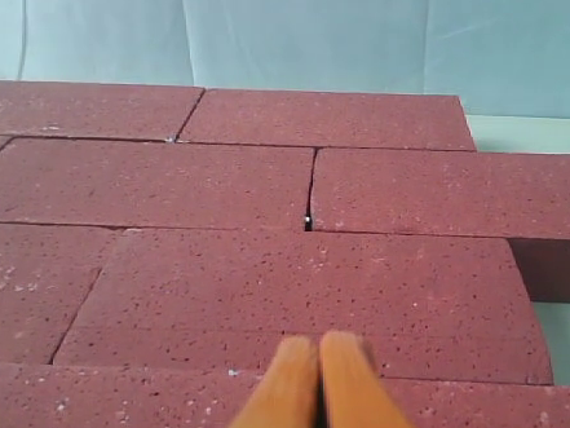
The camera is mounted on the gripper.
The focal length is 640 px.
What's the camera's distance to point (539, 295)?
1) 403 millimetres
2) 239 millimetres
1
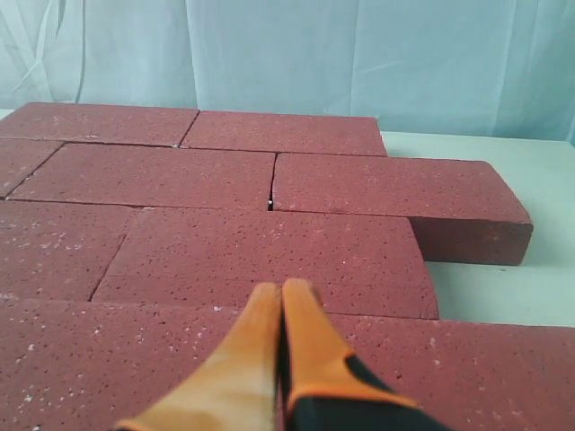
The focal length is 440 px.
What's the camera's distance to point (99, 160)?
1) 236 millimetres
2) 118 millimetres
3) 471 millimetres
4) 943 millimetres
3
